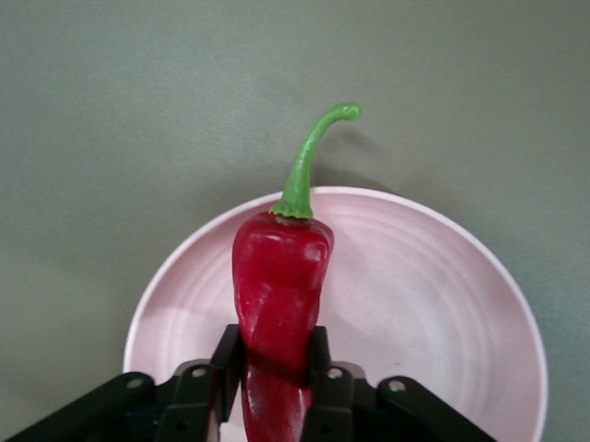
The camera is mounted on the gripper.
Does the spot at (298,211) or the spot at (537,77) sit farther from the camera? The spot at (537,77)
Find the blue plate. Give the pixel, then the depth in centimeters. Not in view
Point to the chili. (278,286)
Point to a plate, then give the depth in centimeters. (433,305), 17 cm
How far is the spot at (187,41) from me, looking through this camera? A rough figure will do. 17 cm
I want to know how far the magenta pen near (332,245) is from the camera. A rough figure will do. No magenta pen visible
